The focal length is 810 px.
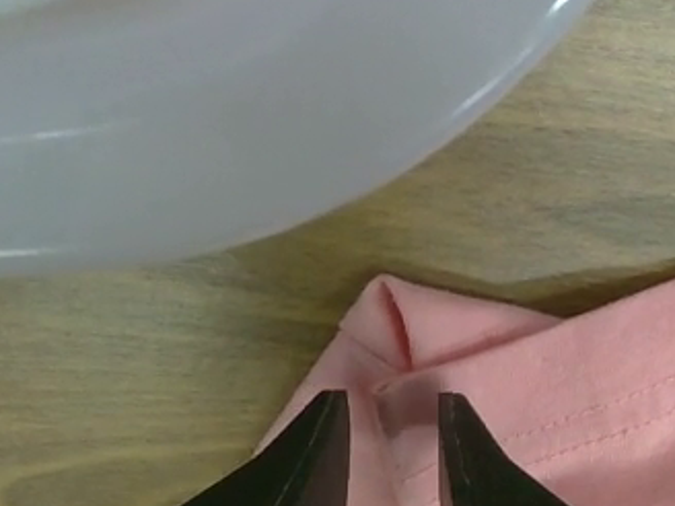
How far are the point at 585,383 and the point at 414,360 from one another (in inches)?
1.43

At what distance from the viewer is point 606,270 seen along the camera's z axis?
6.30 inches

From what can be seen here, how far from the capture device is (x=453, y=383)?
0.160m

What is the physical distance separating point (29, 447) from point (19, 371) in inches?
0.69

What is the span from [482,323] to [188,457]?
0.224ft

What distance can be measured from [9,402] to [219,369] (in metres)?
0.042

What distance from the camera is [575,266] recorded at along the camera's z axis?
0.523ft

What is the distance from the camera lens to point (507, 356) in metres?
0.160

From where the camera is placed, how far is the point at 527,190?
0.506 ft

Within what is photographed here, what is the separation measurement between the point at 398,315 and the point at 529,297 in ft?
0.090

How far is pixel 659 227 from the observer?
15.7cm

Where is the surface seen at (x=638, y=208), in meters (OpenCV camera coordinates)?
(0.060, -0.009, 0.156)

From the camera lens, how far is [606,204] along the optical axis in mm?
155

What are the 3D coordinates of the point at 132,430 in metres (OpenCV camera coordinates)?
(-0.042, 0.037, 0.169)

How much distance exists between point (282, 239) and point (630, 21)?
76 millimetres

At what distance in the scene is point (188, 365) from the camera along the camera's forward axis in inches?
6.49

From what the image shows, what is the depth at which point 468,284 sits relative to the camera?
0.527ft

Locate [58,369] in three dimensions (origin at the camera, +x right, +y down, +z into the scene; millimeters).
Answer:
(-55, 23, 165)
